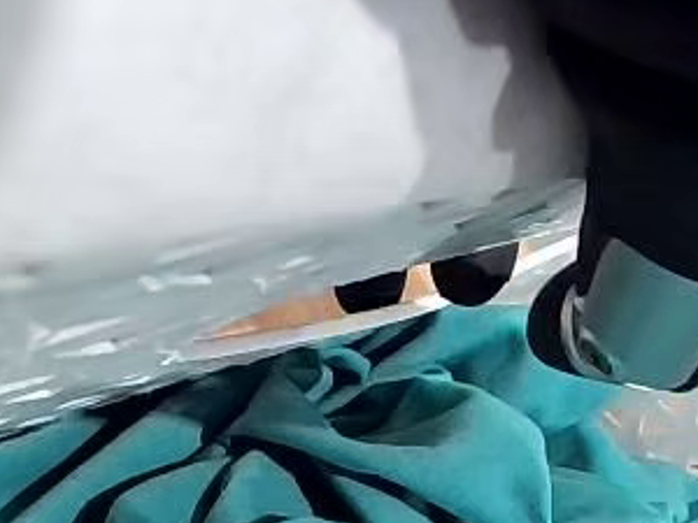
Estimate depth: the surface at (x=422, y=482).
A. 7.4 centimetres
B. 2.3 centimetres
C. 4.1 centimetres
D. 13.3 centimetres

D. 13.3 centimetres

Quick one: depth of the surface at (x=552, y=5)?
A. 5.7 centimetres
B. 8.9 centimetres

A. 5.7 centimetres

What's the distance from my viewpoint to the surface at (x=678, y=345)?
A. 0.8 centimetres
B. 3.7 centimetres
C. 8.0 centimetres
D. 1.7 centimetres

C. 8.0 centimetres

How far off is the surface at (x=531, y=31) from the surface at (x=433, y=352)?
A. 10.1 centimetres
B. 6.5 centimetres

A. 10.1 centimetres

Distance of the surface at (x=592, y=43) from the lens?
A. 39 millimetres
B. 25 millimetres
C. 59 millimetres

C. 59 millimetres

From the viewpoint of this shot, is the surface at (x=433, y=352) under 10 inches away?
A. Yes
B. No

A. Yes

